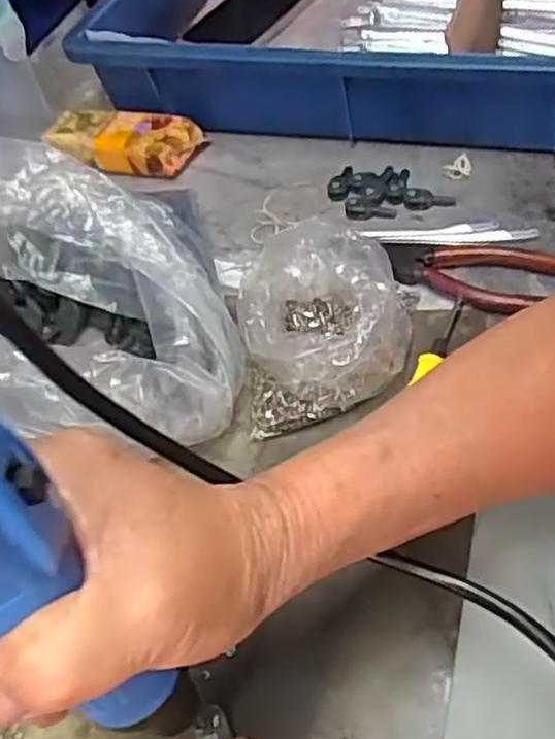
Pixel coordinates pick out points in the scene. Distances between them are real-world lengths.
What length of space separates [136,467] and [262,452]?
0.617 feet

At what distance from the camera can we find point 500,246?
17.76 inches

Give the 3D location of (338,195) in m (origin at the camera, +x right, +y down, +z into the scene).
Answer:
(0.044, -0.121, 0.511)

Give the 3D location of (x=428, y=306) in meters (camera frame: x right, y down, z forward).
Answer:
(0.092, -0.038, 0.441)

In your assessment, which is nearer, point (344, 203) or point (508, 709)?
point (508, 709)

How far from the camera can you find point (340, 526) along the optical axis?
240 millimetres

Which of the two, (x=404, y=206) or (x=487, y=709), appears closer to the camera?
(x=487, y=709)

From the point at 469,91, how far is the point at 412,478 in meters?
0.32

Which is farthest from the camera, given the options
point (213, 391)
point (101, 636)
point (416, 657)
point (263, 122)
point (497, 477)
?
point (263, 122)

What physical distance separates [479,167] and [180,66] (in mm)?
221

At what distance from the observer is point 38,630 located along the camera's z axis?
0.18 m

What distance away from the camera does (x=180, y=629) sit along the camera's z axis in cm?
19.3

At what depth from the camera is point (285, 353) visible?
1.236 feet

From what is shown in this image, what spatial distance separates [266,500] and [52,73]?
0.54 metres

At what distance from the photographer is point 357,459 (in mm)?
246

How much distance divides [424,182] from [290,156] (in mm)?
106

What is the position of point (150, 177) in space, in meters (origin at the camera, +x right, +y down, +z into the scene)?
(-0.091, -0.143, 0.567)

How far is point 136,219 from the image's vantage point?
42.1cm

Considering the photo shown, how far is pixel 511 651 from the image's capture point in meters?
0.29

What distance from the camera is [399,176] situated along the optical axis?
0.50 m

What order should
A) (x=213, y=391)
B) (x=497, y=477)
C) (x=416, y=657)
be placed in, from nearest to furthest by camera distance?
(x=497, y=477), (x=416, y=657), (x=213, y=391)

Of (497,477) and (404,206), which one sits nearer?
(497,477)

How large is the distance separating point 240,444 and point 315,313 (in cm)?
9.1
